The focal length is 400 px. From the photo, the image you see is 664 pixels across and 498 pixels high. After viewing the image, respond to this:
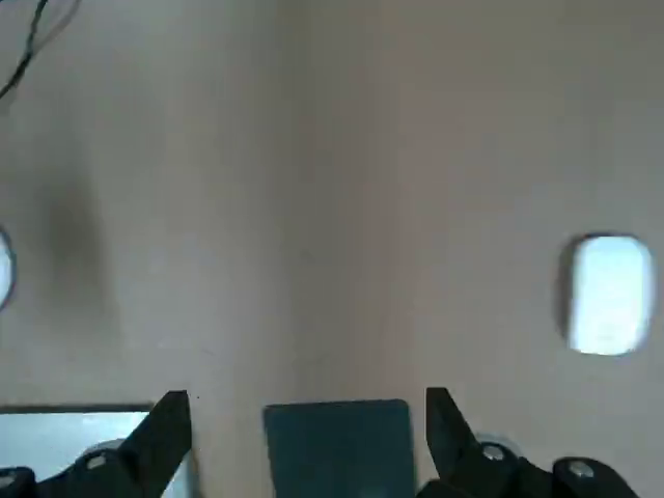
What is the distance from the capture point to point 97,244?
453mm

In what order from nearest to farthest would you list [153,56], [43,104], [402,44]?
[402,44] → [153,56] → [43,104]

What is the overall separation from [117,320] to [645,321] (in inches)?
21.49

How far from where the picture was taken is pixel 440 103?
1.224 ft

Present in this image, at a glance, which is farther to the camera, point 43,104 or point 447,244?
point 43,104

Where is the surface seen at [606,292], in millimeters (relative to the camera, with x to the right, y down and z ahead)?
(249, 38, 363)

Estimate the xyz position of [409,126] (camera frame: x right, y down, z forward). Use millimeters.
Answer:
(72, -118, 380)

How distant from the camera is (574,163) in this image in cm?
36.1

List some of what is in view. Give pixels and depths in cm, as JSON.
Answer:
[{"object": "mouse", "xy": [607, 294], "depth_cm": 36.3}]

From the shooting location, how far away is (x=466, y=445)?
0.342 feet

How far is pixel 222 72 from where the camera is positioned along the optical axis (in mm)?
402

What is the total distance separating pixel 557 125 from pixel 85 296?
52.9cm

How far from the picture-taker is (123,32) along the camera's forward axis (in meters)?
0.41

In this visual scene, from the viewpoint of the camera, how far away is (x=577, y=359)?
0.39 m

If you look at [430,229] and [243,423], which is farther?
[243,423]

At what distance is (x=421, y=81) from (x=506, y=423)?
0.35 metres

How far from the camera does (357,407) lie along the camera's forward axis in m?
0.43

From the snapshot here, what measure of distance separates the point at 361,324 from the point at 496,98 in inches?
9.90
